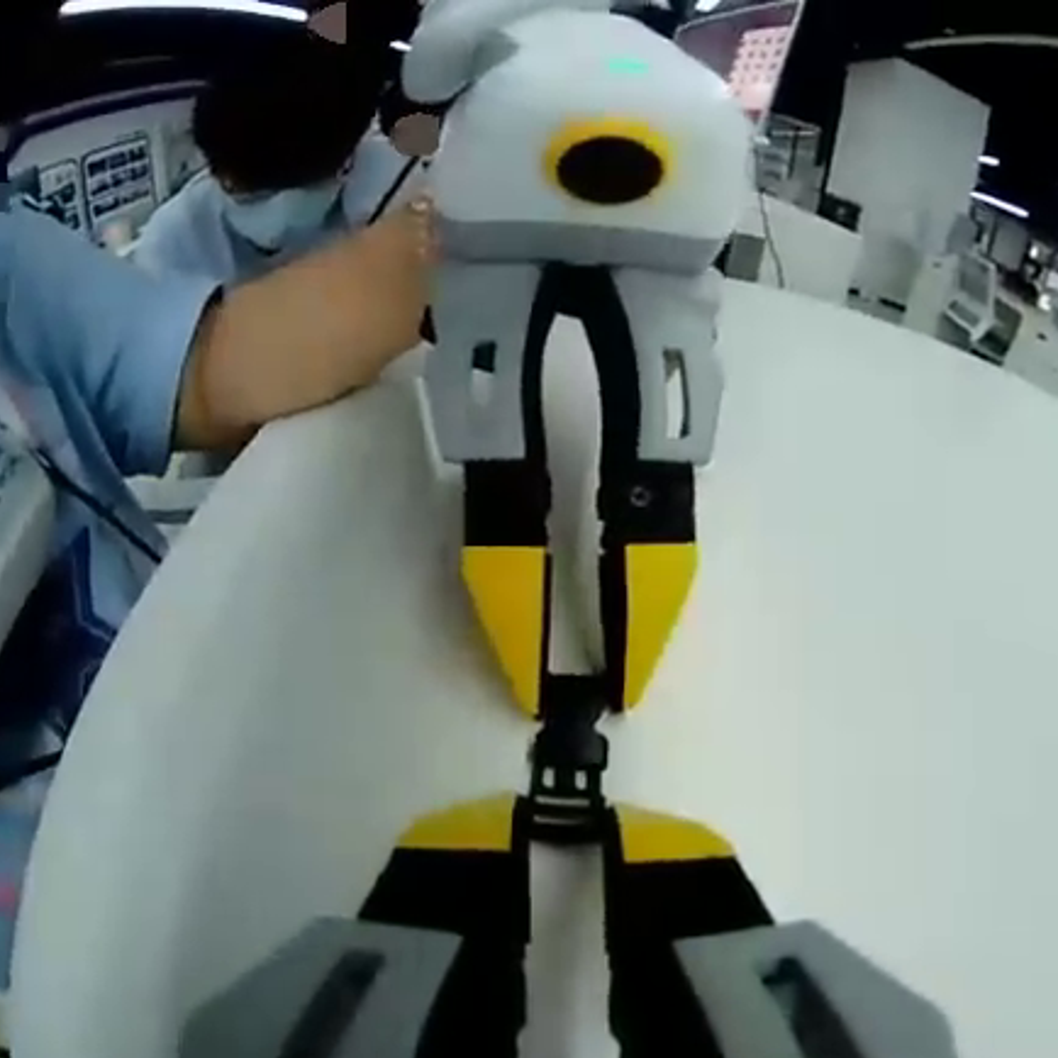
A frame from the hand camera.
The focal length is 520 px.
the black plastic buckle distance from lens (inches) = 5.0
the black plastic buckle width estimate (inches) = 0.8
